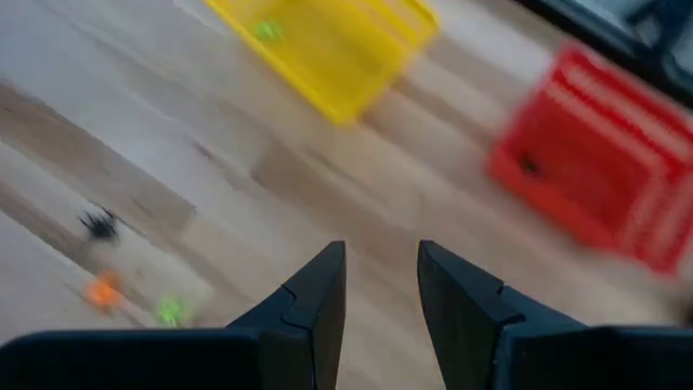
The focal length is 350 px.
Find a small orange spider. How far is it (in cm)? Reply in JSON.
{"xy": [102, 291], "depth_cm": 27.1}
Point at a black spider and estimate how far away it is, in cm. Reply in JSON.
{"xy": [100, 223], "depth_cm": 27.9}
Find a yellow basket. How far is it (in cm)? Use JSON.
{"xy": [338, 43], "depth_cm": 31.1}
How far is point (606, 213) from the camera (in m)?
0.30
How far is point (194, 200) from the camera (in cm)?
28.7
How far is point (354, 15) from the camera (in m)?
0.31
